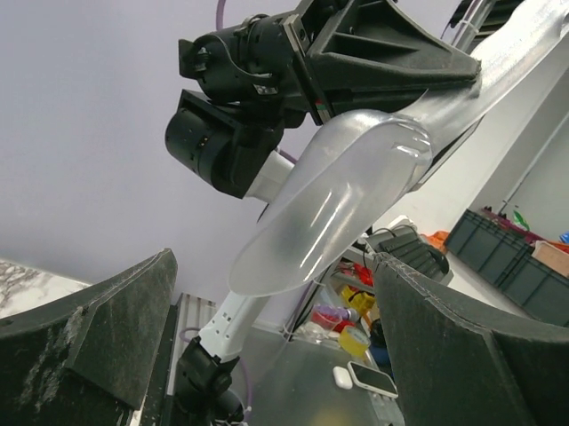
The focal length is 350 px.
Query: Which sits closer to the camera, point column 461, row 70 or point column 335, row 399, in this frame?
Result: point column 461, row 70
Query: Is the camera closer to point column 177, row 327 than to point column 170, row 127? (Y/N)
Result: N
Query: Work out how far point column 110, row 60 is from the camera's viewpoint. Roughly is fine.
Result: 648 millimetres
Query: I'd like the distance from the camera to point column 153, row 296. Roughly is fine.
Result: 126 millimetres
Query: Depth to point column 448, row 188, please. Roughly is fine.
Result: 2792 millimetres
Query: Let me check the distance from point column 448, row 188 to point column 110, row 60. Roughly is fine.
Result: 2696 millimetres
